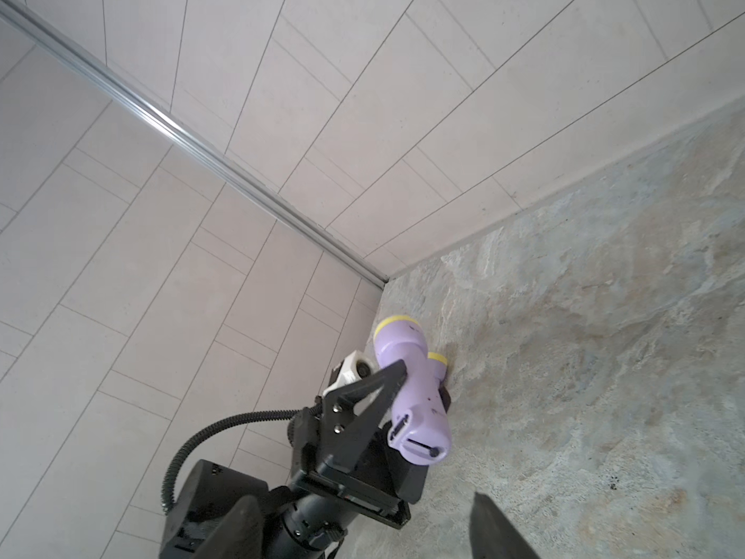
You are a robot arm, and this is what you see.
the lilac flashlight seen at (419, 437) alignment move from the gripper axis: 4 cm right, then 9 cm down
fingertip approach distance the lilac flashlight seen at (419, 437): 11 cm
